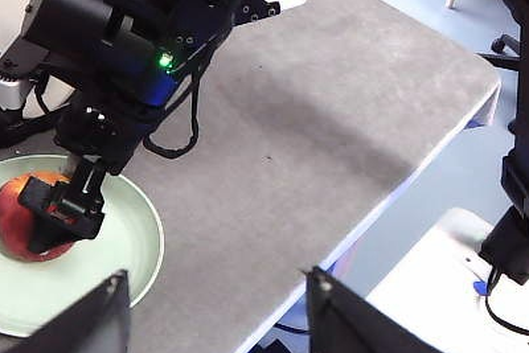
the apple located at column 31, row 218 distance along gripper axis = 32.7 cm.
the apple located at column 31, row 218 left/right from fingers = 15.2 cm to the left.
